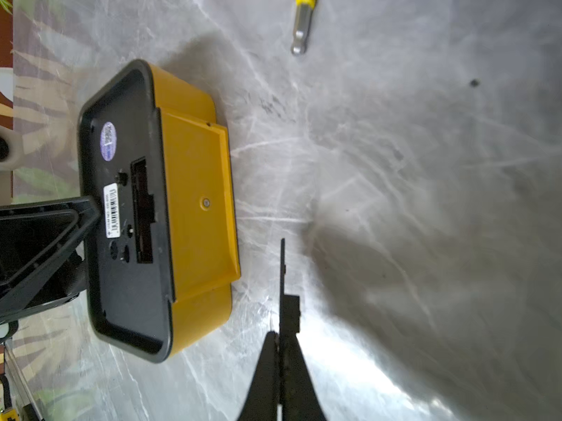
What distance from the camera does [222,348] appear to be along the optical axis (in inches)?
5.98

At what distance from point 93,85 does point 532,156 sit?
343mm

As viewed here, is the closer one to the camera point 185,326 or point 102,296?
point 185,326

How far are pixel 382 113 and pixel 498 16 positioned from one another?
4.2cm

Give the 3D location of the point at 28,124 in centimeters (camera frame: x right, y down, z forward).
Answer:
(-42.2, -13.5, 38.9)

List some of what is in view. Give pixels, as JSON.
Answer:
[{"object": "thin black plate", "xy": [287, 310]}]

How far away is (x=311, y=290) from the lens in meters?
0.117

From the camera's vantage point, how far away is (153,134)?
113 millimetres

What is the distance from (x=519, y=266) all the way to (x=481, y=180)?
0.028 metres

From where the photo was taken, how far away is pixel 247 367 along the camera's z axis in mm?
141

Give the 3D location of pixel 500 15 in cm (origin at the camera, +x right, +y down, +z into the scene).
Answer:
(7.2, -6.0, 7.8)

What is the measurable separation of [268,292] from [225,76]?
0.123 m

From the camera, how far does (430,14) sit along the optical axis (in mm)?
88

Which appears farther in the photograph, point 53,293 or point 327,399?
point 53,293

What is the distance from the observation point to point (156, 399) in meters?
0.195

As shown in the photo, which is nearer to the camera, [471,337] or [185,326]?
[471,337]

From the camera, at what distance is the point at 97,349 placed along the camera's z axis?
0.840 feet

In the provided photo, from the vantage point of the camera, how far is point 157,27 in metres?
0.182
